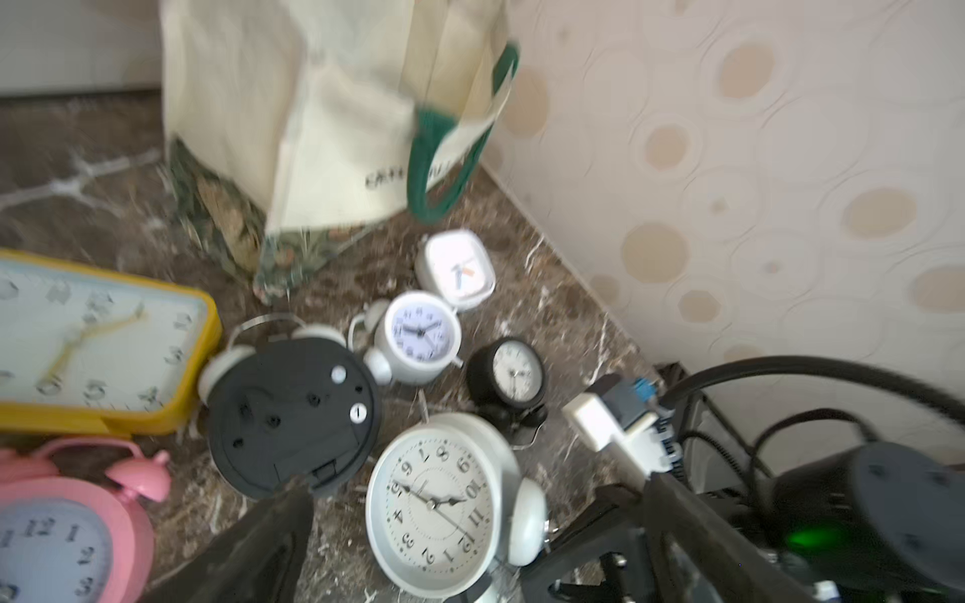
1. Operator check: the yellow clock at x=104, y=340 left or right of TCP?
left
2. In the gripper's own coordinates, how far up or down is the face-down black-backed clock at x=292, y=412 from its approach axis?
10.0 centimetres down
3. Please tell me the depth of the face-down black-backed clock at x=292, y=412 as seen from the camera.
25.8 centimetres
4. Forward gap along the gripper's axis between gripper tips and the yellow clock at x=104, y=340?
14.2 centimetres
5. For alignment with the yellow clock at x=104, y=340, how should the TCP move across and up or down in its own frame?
26.9 centimetres left / 4.5 centimetres down
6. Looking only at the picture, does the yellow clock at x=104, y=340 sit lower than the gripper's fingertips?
no
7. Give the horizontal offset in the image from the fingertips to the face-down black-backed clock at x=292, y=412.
14.2 centimetres left
